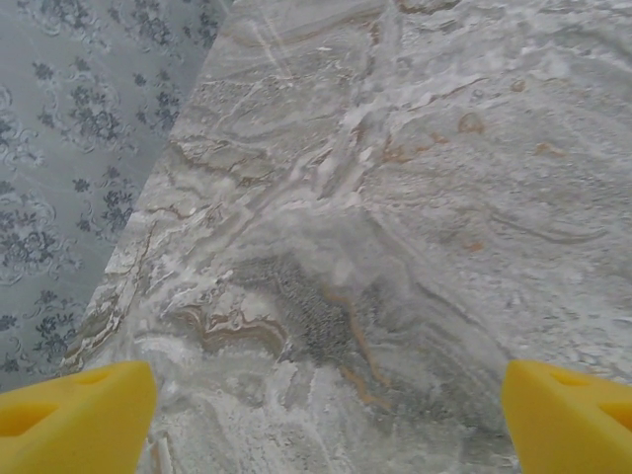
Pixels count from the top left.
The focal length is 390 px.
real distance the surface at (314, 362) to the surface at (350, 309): 0.031 metres
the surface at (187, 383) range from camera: 0.211 metres
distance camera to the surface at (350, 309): 0.195 metres
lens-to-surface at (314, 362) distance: 0.190 metres
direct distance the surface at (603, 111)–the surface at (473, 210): 0.082 metres
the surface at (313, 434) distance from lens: 0.175 metres
